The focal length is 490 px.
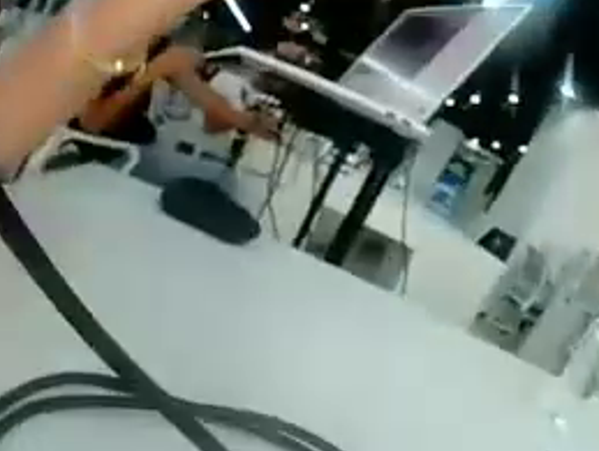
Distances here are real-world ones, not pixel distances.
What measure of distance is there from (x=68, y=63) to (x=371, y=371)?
26.1 centimetres

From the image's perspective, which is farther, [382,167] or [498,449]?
[382,167]

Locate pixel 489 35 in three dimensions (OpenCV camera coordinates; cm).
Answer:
(24.1, -27.3, 60.2)

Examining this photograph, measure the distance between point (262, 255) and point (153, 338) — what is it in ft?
0.716

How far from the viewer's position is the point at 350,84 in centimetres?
83.9

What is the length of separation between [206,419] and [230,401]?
0.021 m

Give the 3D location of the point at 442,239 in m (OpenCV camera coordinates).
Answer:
(0.580, 0.046, 1.946)

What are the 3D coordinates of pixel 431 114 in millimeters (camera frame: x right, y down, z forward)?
(157, -143, 586)

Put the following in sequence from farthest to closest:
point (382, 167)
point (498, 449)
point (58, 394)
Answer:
point (382, 167) → point (498, 449) → point (58, 394)

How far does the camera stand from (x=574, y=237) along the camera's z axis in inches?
171.34

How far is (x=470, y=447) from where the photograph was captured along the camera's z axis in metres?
0.256

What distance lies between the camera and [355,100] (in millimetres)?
566

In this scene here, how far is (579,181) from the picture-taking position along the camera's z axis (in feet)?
14.057

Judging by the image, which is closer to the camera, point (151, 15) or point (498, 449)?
point (151, 15)

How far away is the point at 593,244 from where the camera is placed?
14.279ft

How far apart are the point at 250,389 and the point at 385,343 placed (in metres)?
0.169

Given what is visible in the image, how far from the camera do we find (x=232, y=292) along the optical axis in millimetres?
322

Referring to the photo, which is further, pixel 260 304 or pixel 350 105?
pixel 350 105

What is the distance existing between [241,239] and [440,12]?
0.579 metres

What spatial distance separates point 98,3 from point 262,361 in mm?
207

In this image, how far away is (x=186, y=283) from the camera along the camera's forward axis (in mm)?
302

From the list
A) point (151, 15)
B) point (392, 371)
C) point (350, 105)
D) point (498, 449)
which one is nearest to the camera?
point (151, 15)

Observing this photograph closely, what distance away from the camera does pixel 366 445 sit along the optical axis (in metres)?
0.213
